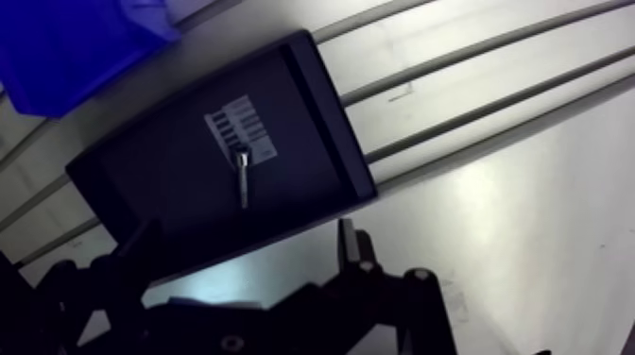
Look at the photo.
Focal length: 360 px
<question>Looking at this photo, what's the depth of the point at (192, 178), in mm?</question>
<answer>270 mm</answer>
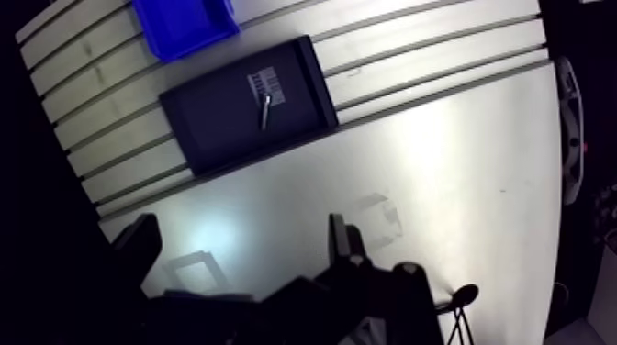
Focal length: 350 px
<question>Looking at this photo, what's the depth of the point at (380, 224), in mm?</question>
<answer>533 mm</answer>
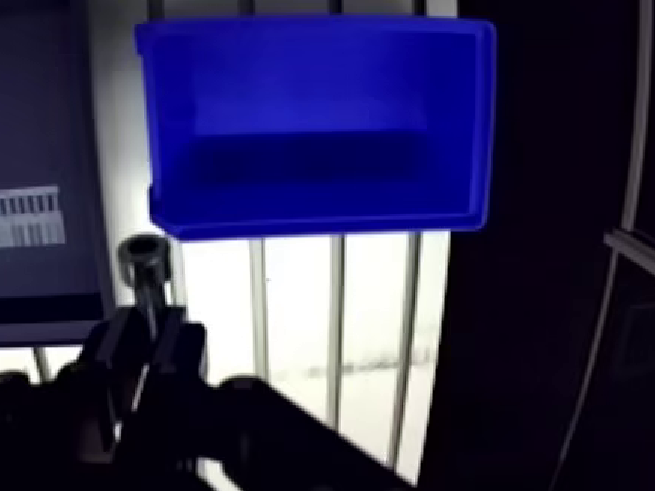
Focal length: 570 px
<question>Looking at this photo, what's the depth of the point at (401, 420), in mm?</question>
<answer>415 mm</answer>
